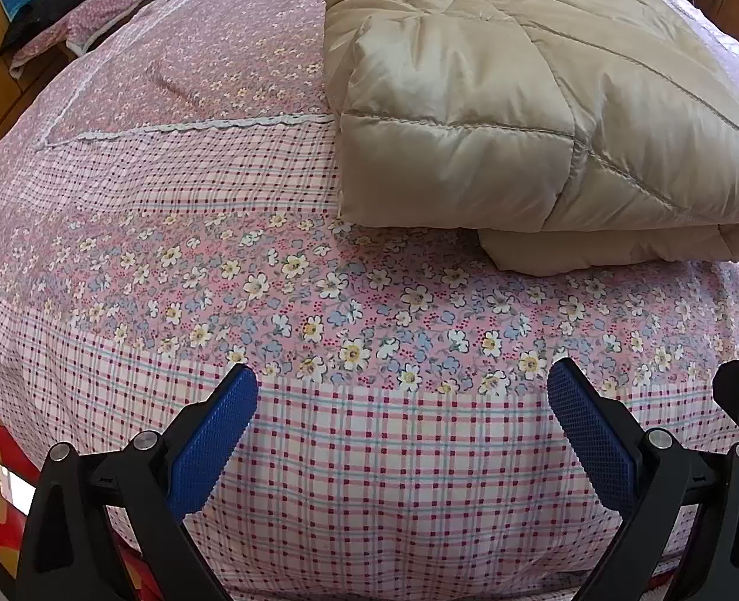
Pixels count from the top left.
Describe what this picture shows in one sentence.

A shiny beige quilted item lies folded on a pink floral and checked bed cover, with black gripper fingers with blue pads in the foreground.

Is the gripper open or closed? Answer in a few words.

It is open.

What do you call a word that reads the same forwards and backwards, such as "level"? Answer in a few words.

A palindrome

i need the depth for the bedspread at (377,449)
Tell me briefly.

0.124 m from the camera.

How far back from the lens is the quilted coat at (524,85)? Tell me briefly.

Around 0.081 m.

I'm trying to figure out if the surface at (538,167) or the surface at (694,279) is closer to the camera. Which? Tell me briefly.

The surface at (538,167) is in front.

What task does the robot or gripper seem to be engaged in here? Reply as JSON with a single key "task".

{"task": "folding or handling a padded item on a bed"}

